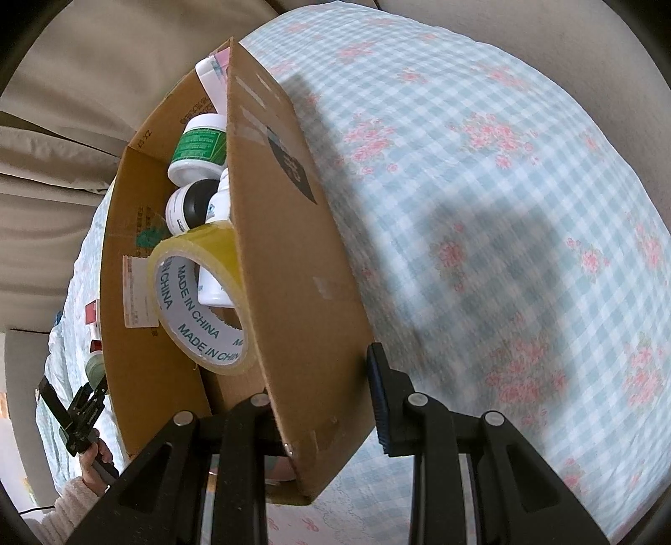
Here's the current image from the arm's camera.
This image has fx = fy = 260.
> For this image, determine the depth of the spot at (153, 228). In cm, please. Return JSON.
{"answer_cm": 37.8}
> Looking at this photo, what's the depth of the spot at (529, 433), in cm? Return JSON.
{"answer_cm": 19.5}
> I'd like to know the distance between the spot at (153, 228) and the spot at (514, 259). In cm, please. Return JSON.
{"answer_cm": 55.2}
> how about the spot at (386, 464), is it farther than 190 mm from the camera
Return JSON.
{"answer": true}
